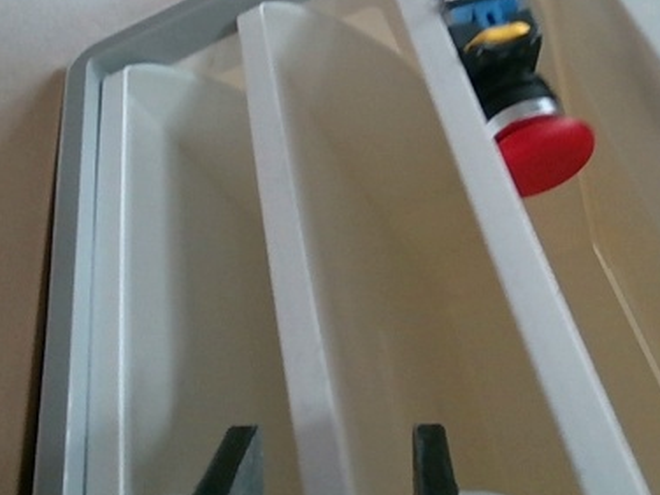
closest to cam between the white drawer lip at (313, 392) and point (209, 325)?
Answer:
the white drawer lip at (313, 392)
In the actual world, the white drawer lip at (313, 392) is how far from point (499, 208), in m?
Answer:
0.074m
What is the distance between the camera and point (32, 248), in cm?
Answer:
24.8cm
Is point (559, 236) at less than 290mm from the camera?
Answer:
no
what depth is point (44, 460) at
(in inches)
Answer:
8.3in
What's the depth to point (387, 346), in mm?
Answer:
278mm
